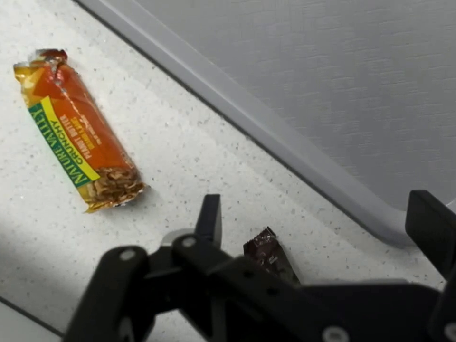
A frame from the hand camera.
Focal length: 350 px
Prompt: If the arm was aimed at the brown bar at (270, 256) but stopped at the orange granola bar at (80, 132), on which side of its target did it miss, left or right?
Response: left

Prompt: Should the camera swing left or right to bring the orange granola bar at (80, 132) toward the centre of the view?
Response: left

